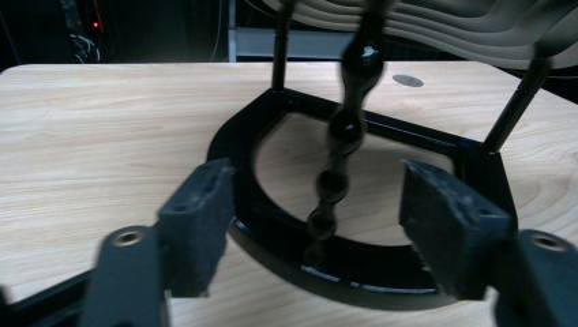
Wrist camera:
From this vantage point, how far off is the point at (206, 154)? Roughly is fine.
27 cm

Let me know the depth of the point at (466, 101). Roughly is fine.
44 cm

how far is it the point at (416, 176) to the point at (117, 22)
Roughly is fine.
171 cm

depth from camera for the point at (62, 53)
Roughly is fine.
121 cm

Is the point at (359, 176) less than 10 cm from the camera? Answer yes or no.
No

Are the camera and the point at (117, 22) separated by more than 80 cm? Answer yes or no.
Yes

